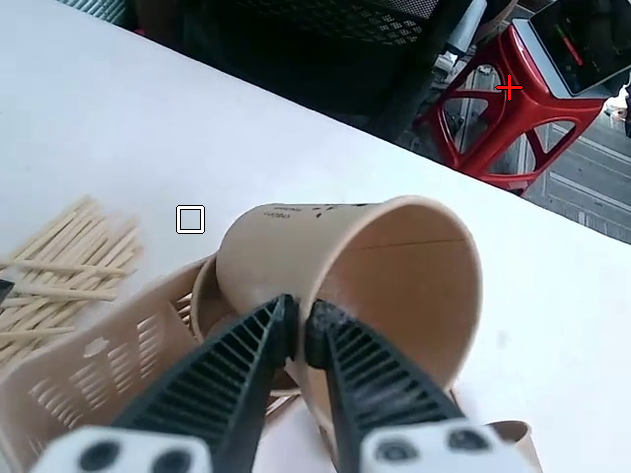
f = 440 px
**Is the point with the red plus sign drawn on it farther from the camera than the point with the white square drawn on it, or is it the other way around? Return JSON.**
{"value": "point with the red plus sign drawn on it"}

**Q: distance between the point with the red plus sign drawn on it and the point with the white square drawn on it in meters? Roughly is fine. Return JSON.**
{"value_m": 0.90}

